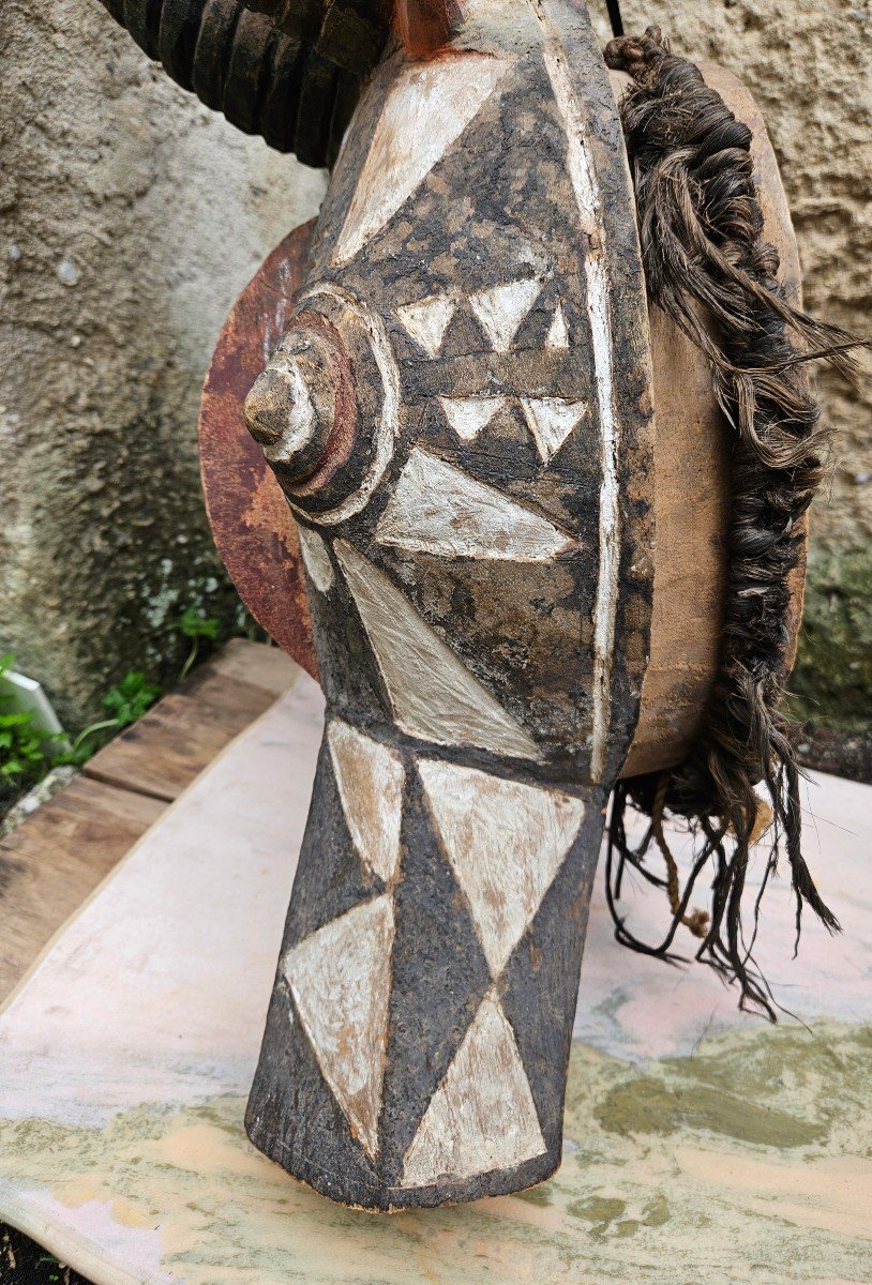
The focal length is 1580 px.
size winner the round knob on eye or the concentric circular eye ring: the concentric circular eye ring
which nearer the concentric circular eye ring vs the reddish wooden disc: the concentric circular eye ring
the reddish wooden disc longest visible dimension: 16 centimetres
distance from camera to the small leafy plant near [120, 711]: 79 centimetres
